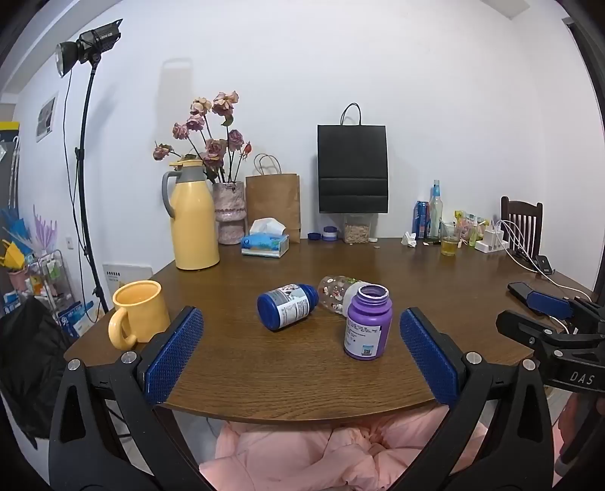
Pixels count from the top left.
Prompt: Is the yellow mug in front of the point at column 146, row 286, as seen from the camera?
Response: Yes

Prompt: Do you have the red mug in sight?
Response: No

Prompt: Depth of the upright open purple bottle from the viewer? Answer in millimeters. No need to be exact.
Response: Roughly 269 millimetres

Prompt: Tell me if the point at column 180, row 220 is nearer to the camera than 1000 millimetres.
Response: Yes

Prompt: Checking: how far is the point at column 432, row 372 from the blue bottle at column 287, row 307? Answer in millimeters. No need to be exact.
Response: Roughly 291 millimetres

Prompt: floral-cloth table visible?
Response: No

